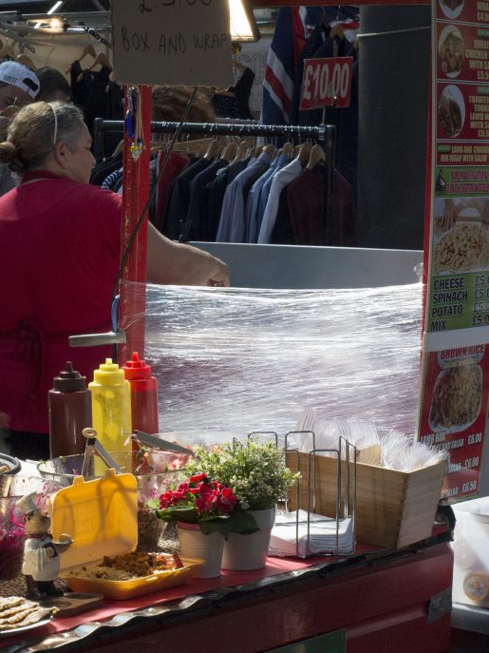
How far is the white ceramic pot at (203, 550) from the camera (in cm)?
374.8
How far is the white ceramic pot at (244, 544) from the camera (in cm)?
386.7
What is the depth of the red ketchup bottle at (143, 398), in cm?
461.3
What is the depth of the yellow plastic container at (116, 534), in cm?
358.2
